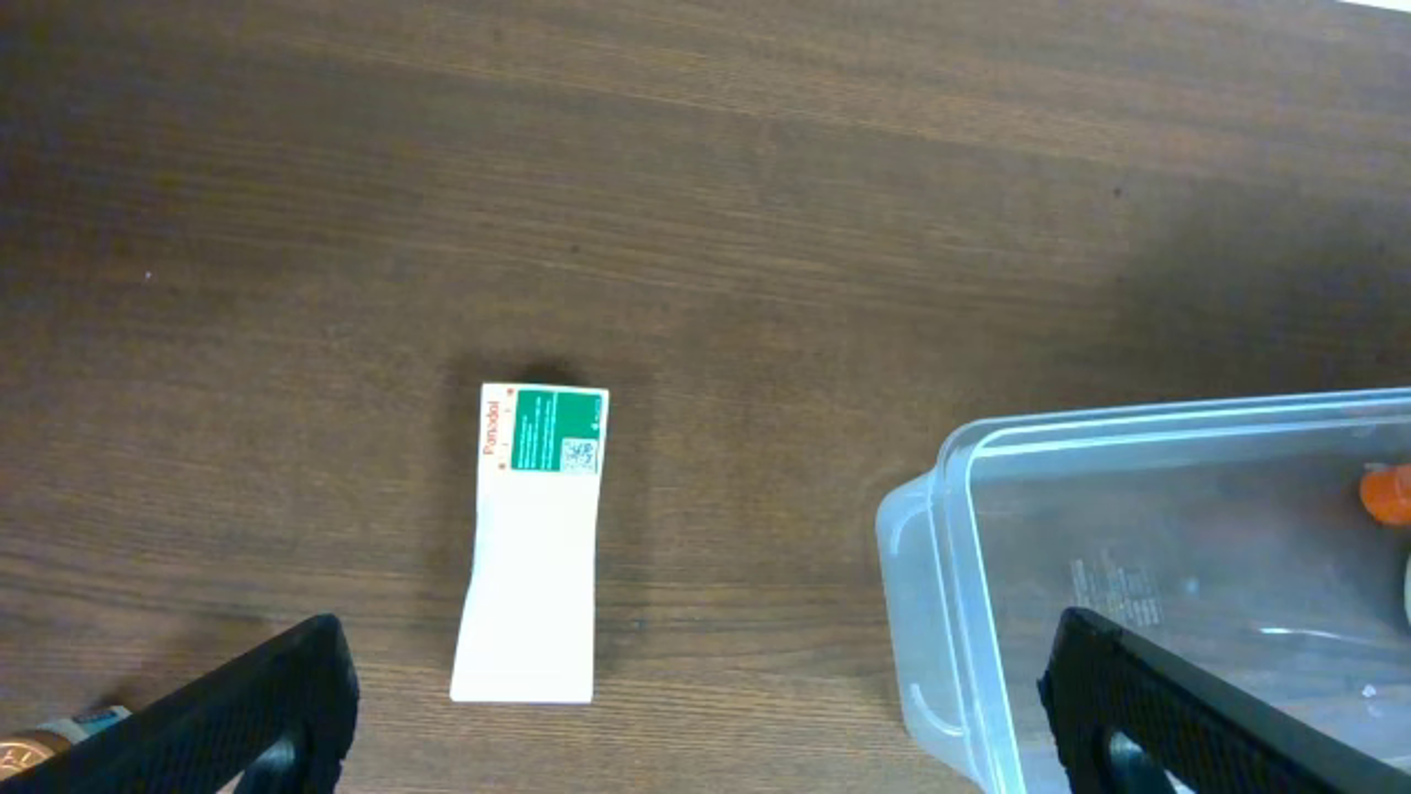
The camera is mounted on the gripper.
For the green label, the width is 3.3 centimetres.
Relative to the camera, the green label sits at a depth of 28.7 centimetres.
